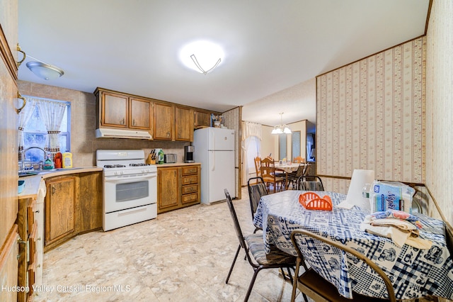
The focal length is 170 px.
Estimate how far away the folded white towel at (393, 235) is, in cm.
79.5
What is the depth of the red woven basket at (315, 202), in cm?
128.3
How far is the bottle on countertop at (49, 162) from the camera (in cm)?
258.0
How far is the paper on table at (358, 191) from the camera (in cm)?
132.3
